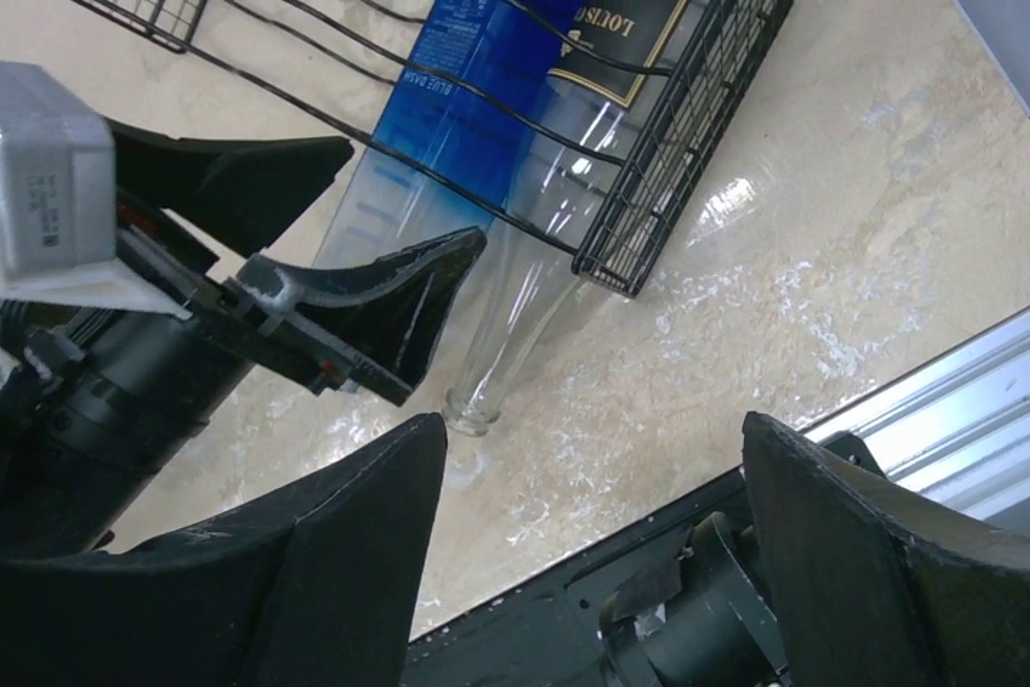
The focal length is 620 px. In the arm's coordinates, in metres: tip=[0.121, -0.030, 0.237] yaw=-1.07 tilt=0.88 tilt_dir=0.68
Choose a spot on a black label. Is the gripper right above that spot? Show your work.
Black label: at (641, 32)
Where the gripper would land: (673, 412)
Offset right in the picture ≈ -0.004 m
Offset up in the picture ≈ 0.176 m
Picture right, in the arm's axes = (cos(yaw), sin(yaw)) = (cos(-1.07), sin(-1.07)) = (0.480, -0.877)
Picture up, in the arm's axes = (-sin(yaw), cos(yaw)) = (0.877, 0.480)
Move = offset right × picture right + offset up × picture up = -0.004 × (0.480, -0.877) + 0.176 × (0.877, 0.480) = (0.152, 0.088) m
Goal = tip + move = (0.121, -0.030) + (0.152, 0.088) = (0.273, 0.058) m
Distance to move = √(0.152² + 0.088²) = 0.176 m
Lined up (within 0.02 m)? 0.176 ≥ 0.02, so no
